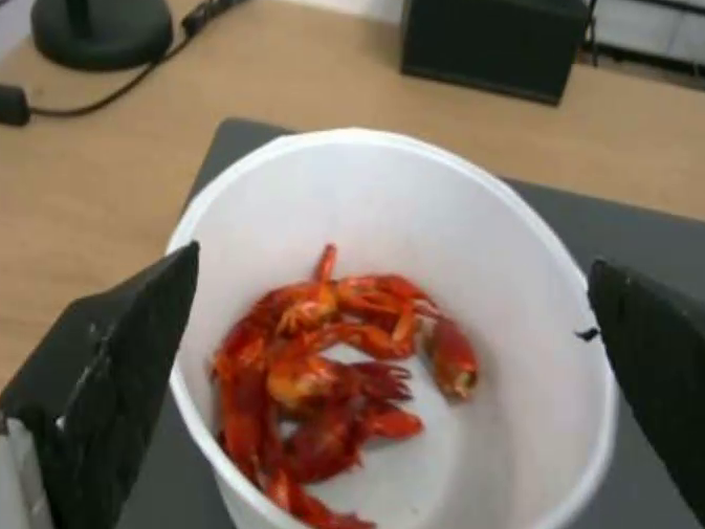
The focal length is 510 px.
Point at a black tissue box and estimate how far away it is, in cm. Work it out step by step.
Pixel: (487, 30)
Opposite edges: (404, 1), (583, 38)
Span in pixels = sqrt((583 - 404)^2 + (38 - 1)^2) = 183 px
Physical span ≈ 21.2 cm
Distance = focal length * physical span / span in pixels = 510 * 21.2 / 183 = 59.1 cm
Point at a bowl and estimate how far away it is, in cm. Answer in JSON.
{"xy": [469, 497], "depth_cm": 29.6}
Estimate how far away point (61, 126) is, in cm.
47.9
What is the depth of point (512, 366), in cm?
31.8
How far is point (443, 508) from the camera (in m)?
0.296
